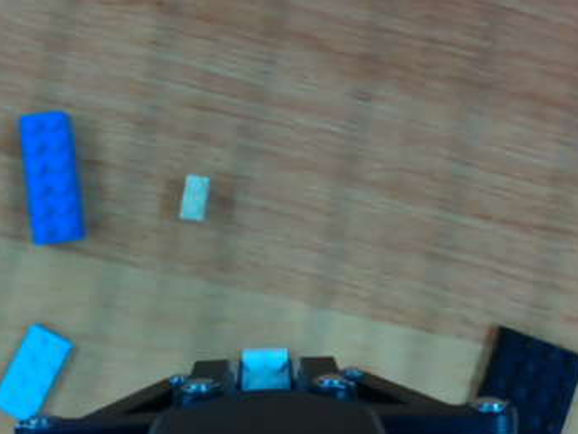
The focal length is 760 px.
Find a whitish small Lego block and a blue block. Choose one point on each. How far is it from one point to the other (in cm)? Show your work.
Whitish small Lego block: pixel (199, 185), depth ≈ 27.7 cm
Blue block: pixel (56, 214), depth ≈ 27.9 cm
Offset in the image plane ≈ 5.4 cm
Depth offset = 27.9 - 27.7 = 0.2 cm
Distance = sqrt(offset in the image plane^2 + depth offset^2) = sqrt(5.4^2 + 0.2^2) = 5.4 cm
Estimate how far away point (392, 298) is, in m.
0.28
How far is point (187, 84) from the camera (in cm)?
29.1
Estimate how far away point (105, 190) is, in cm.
29.0
